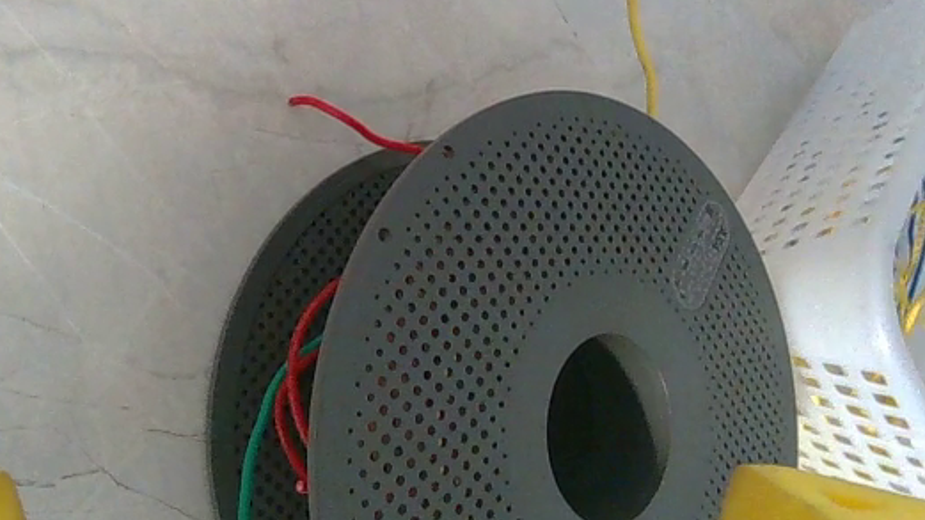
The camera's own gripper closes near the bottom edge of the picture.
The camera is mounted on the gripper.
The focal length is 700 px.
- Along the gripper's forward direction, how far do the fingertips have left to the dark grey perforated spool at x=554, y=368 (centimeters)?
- 8.7 cm
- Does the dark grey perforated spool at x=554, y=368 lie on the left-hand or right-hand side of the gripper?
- right
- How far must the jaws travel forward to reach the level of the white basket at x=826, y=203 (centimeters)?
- 18.3 cm
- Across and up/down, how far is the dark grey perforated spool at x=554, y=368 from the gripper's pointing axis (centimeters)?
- right: 5.1 cm / down: 4.2 cm
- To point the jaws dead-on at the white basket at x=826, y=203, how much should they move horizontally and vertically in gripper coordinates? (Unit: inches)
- right: 7.1 in / down: 1.3 in
